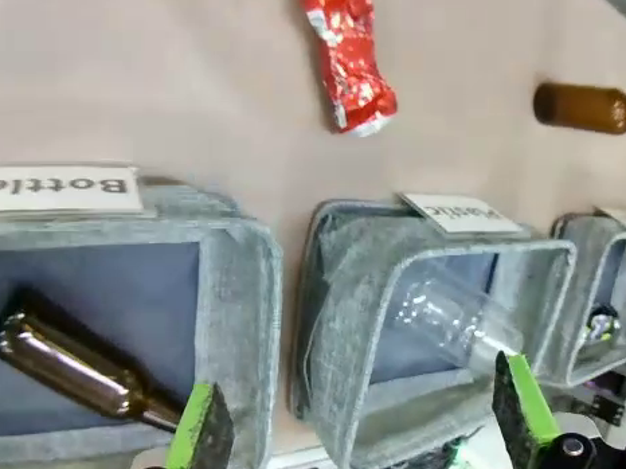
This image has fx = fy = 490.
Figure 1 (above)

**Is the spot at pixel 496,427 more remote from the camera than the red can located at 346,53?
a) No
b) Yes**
b

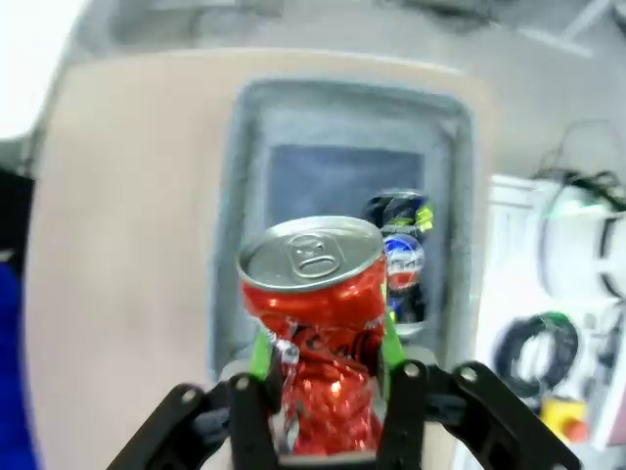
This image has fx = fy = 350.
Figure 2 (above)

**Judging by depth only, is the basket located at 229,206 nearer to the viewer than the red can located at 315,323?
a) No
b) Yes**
a

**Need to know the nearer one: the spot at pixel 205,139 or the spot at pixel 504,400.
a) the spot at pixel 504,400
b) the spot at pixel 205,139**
a

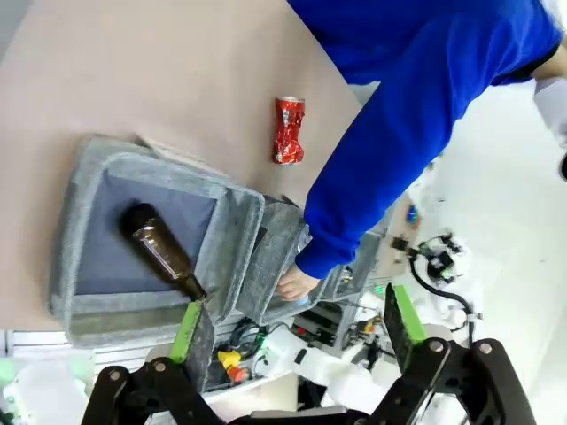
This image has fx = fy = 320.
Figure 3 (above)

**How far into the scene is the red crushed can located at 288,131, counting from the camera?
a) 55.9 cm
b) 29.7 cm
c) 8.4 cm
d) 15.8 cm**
a

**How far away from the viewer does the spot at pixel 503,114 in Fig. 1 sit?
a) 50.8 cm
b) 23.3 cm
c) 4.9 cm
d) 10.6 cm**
a

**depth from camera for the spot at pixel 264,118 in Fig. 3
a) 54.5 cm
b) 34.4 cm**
a

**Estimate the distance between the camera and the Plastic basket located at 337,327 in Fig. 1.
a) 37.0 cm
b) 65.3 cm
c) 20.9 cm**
a

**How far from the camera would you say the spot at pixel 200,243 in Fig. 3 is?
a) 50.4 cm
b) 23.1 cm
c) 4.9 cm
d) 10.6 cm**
a

